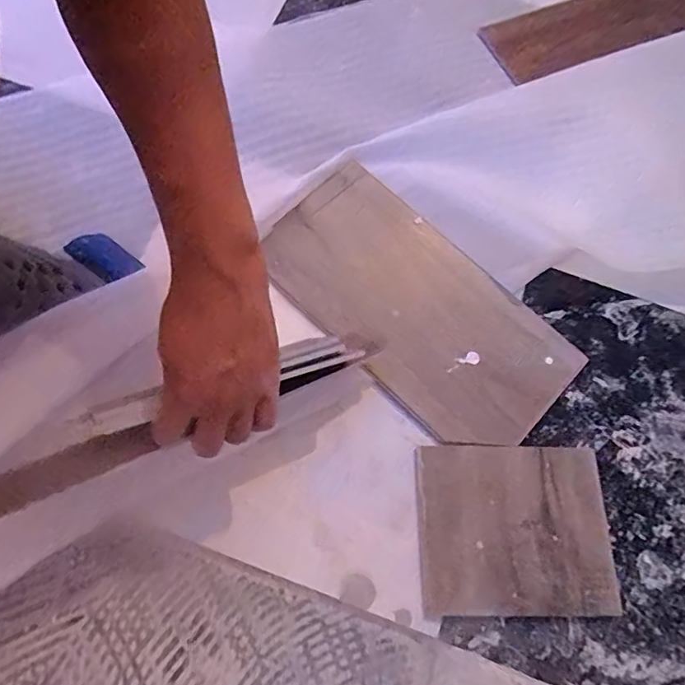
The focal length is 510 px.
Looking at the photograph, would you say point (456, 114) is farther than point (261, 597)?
Yes

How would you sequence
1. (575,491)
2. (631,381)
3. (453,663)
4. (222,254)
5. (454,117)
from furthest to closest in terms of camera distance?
(454,117)
(631,381)
(575,491)
(453,663)
(222,254)

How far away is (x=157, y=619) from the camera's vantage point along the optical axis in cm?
43.4

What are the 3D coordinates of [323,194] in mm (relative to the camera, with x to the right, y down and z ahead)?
(-22, -162, 564)

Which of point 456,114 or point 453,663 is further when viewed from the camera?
point 456,114

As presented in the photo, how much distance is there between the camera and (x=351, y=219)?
56.6cm

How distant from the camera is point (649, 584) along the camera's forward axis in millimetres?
465

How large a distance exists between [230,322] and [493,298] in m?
0.321

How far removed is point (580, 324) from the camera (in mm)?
549

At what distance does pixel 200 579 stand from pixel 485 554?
254 mm

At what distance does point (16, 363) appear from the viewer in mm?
413

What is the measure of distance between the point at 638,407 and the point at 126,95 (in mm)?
523

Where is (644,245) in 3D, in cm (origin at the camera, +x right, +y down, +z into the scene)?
(31.8, -10.2, 55.1)

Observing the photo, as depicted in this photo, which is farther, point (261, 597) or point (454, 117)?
point (454, 117)

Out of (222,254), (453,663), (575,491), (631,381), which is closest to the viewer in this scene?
(222,254)

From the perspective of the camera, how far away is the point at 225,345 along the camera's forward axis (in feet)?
1.099

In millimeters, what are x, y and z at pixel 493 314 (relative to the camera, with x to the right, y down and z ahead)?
(158, -30, 543)

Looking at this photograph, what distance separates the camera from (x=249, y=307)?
340mm

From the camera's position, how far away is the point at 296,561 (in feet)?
1.479

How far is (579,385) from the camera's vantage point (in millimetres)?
524

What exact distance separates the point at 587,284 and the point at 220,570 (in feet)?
1.570

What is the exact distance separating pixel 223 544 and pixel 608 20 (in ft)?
2.613

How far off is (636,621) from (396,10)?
0.763 m
